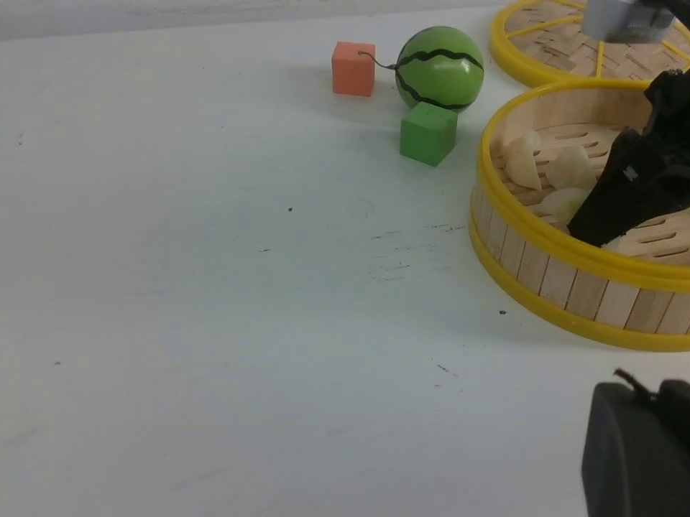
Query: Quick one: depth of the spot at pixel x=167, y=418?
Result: 0.351 m
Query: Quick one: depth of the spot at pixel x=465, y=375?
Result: 0.368 m
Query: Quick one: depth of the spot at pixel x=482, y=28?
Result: 0.723 m
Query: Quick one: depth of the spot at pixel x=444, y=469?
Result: 0.325 m
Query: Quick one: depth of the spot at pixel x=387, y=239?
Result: 0.457 m
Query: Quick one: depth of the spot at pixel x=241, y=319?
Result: 0.402 m
